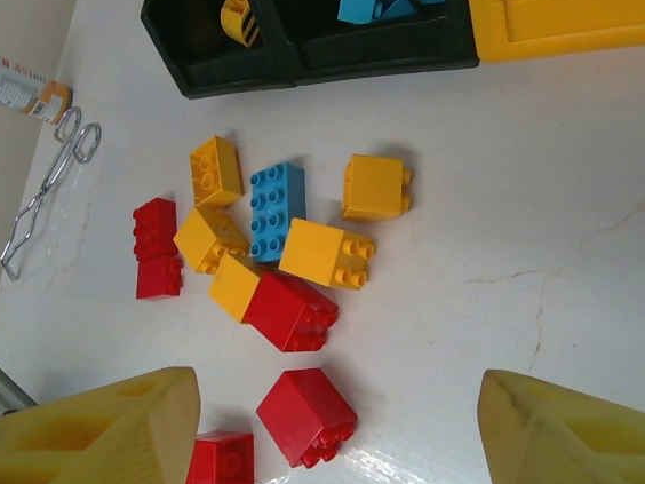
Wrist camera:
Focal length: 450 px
Q: Which of the red lego at pixel x=307, y=413 or the yellow lego at pixel x=238, y=7 would a ball rolled straight from the camera at constant speed hit first, if aimed at each in turn?
A: the red lego
Q: If you moved straight from the lens to each object at the same pace, which trip, to the yellow lego at pixel x=238, y=7 or the red lego at pixel x=307, y=413, would be slower?
A: the yellow lego
